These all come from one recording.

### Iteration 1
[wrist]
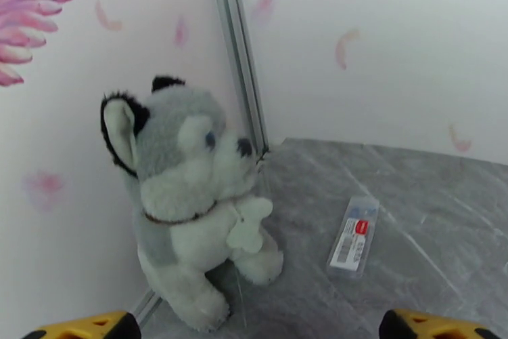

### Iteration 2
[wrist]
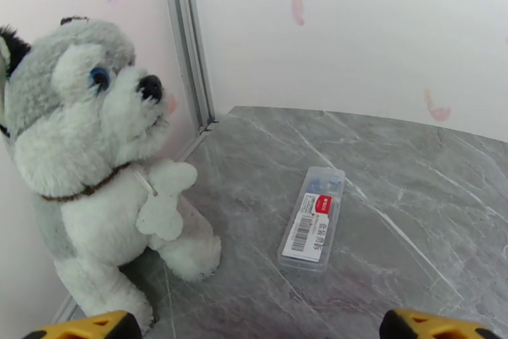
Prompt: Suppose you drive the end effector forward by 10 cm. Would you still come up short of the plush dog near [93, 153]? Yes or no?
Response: no

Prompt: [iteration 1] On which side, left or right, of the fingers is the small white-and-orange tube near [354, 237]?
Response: right

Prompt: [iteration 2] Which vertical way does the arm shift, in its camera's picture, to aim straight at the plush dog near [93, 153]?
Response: up

